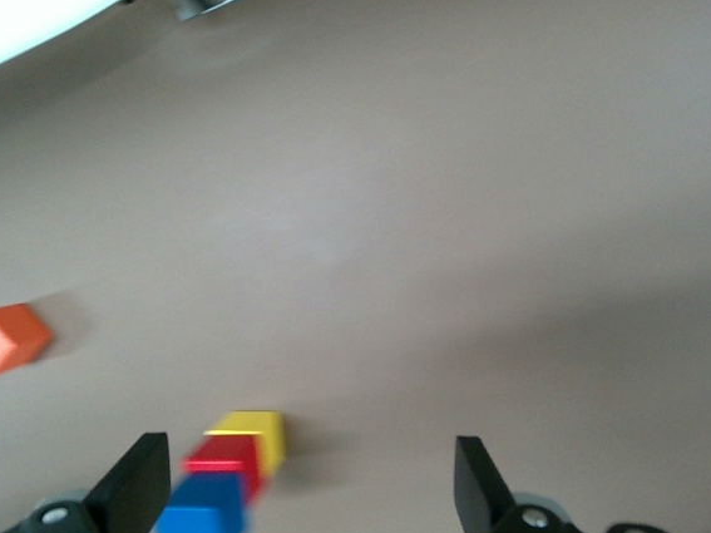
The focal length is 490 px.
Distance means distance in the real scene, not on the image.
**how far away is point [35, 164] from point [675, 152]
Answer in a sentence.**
Point [35, 164] lies at a distance from point [675, 152] of about 59.7 cm.

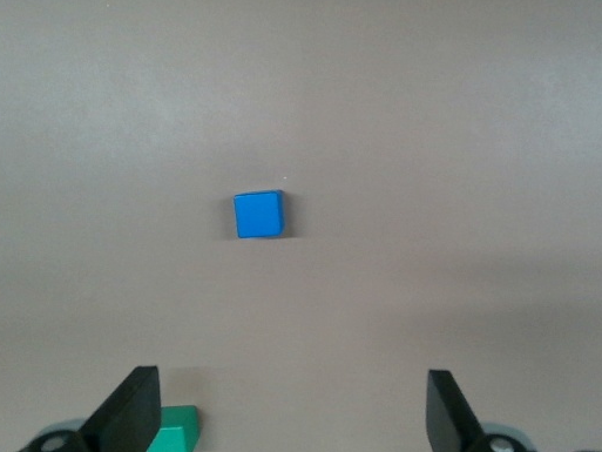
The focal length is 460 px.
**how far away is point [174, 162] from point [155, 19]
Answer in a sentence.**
Point [174, 162] lies at a distance from point [155, 19] of about 17.1 cm.

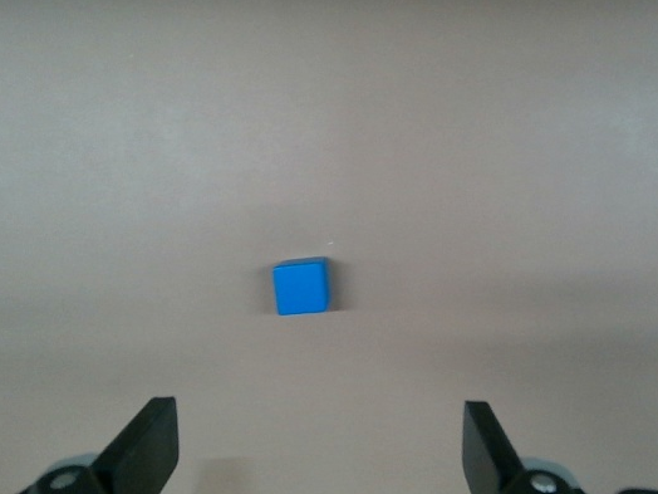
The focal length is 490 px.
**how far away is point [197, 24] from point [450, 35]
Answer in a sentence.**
Point [197, 24] lies at a distance from point [450, 35] of about 26.5 cm.

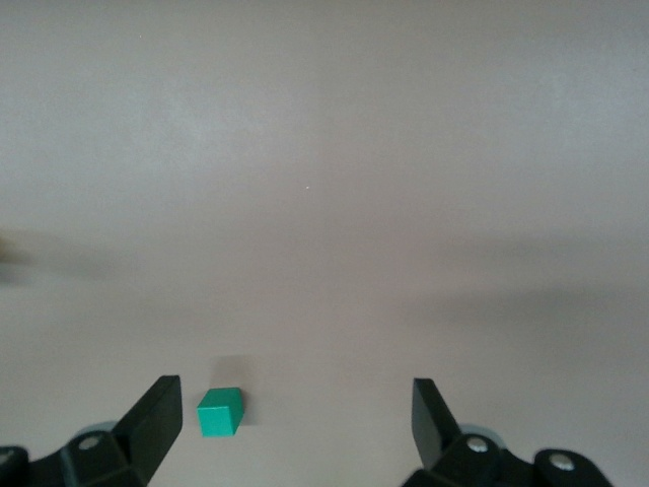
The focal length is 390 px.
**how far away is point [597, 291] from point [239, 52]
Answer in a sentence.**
Point [597, 291] lies at a distance from point [239, 52] of about 57.4 cm.

